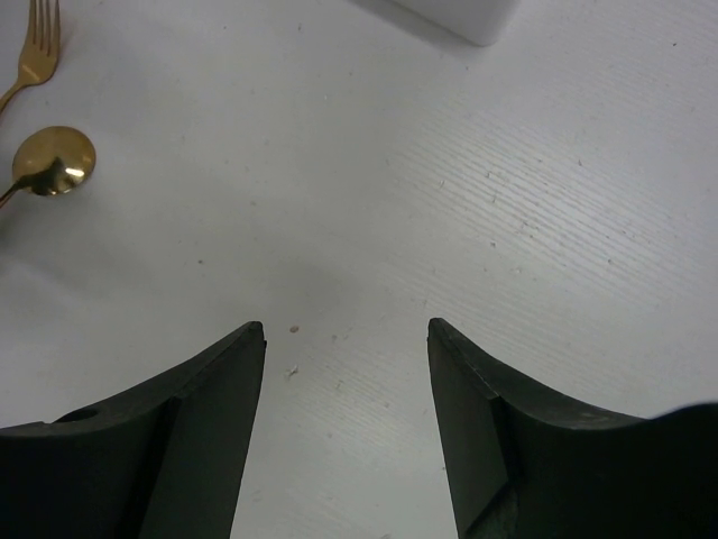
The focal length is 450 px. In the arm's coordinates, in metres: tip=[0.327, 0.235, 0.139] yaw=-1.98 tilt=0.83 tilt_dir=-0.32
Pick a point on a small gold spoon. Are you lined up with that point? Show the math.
Small gold spoon: at (53, 161)
Spot straight below the gripper: (371, 297)
Gap right in the image ≈ -0.194 m
Gap up in the image ≈ 0.085 m
Image right, in the arm's axes = (cos(yaw), sin(yaw)) = (cos(-1.98), sin(-1.98)) = (-0.398, -0.917)
Image up, in the arm's axes = (-sin(yaw), cos(yaw)) = (0.917, -0.398)
Move = gap right · image right + gap up · image up = -0.194 · (-0.398, -0.917) + 0.085 · (0.917, -0.398) = (0.155, 0.144) m
Goal = tip + move = (0.327, 0.235) + (0.155, 0.144) = (0.482, 0.379) m
Distance to move = √(0.155² + 0.144²) = 0.212 m
Lined up (within 0.02 m)? 0.212 ≥ 0.02, so no
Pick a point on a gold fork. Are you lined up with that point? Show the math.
Gold fork: at (39, 45)
Spot straight below the gripper: (371, 297)
Gap right in the image ≈ -0.193 m
Gap up in the image ≈ 0.152 m
Image right, in the arm's axes = (cos(yaw), sin(yaw)) = (cos(-1.98), sin(-1.98)) = (-0.398, -0.917)
Image up, in the arm's axes = (-sin(yaw), cos(yaw)) = (0.917, -0.398)
Move = gap right · image right + gap up · image up = -0.193 · (-0.398, -0.917) + 0.152 · (0.917, -0.398) = (0.216, 0.116) m
Goal = tip + move = (0.327, 0.235) + (0.216, 0.116) = (0.543, 0.351) m
Distance to move = √(0.216² + 0.116²) = 0.245 m
Lined up (within 0.02 m)? 0.245 ≥ 0.02, so no
